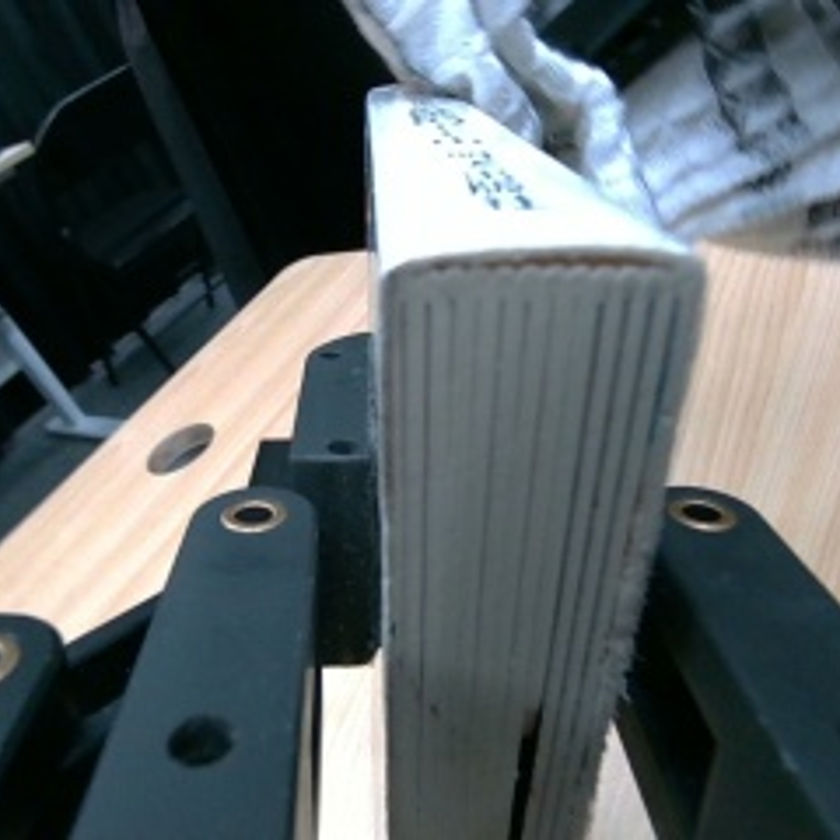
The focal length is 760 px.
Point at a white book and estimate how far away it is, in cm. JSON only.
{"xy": [537, 288], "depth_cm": 5.2}
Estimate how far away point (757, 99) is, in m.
0.170
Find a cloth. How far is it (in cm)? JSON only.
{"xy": [764, 145], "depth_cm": 17.0}
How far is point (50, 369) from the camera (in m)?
2.203
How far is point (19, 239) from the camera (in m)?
2.096
